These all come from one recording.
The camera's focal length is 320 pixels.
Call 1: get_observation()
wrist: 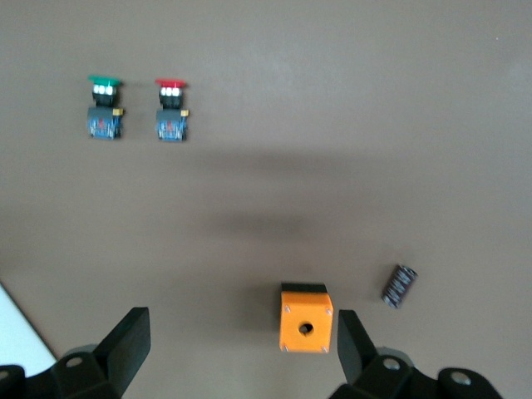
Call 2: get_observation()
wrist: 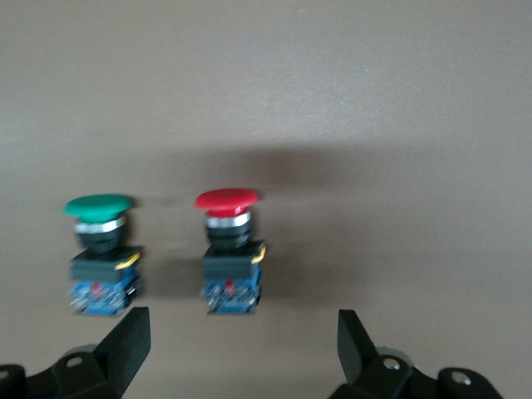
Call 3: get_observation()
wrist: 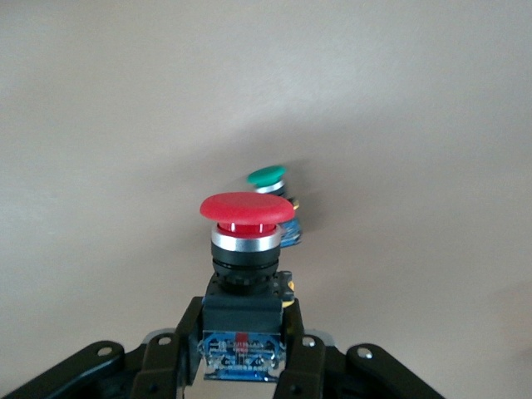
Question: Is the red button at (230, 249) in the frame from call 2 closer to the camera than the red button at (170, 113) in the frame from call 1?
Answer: yes

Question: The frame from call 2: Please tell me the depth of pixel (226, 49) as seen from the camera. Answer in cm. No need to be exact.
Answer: ~20 cm

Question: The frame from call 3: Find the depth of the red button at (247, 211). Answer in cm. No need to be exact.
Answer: ~13 cm

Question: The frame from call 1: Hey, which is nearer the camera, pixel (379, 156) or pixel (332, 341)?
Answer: pixel (379, 156)

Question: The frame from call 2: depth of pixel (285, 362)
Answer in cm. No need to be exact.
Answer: ~24 cm

